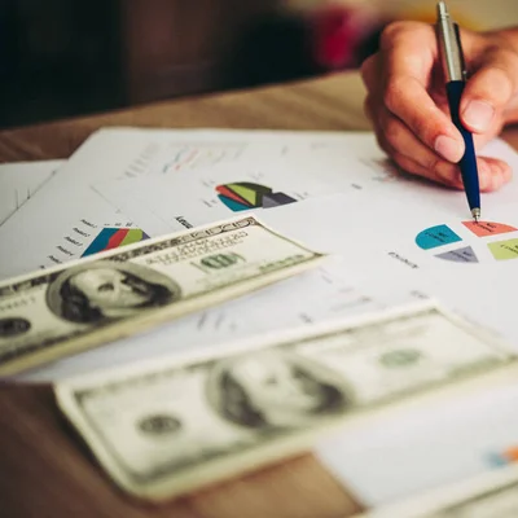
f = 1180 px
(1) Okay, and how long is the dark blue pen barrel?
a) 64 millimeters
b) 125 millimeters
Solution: a
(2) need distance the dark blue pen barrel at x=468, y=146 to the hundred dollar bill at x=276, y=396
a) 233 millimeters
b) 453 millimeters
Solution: a
